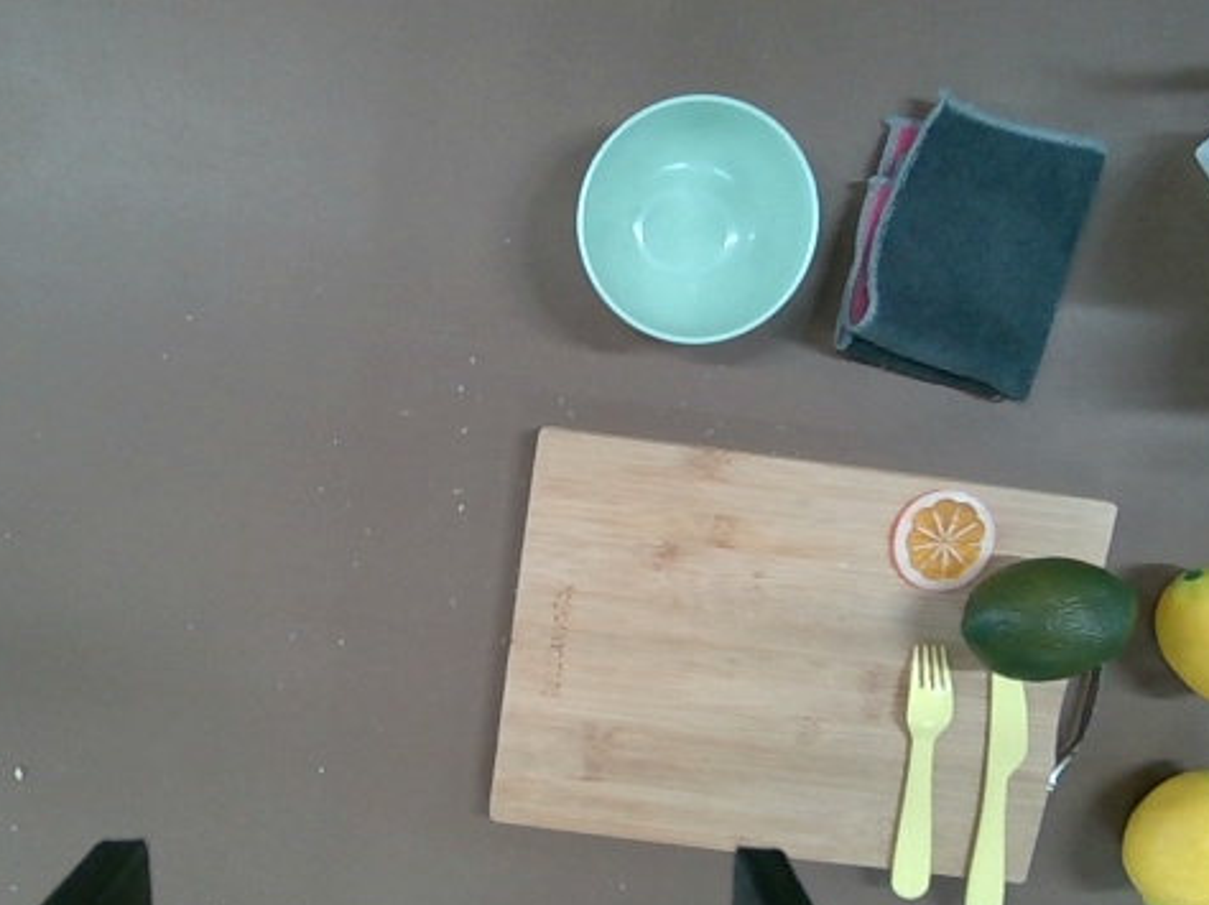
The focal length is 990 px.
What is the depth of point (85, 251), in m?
0.551
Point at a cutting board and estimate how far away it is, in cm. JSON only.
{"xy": [718, 628], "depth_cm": 56.6}
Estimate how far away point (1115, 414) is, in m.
0.555
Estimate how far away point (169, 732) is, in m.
0.601
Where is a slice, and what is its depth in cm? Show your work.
Position in the image: (945, 534)
Endpoints: (891, 540), (993, 540)
Apparent size = 993 - 891 = 102 px
Real size ≈ 5.7 cm
Depth = focal length × real size / apparent size = 990 × 5.7 / 102 = 55.3 cm
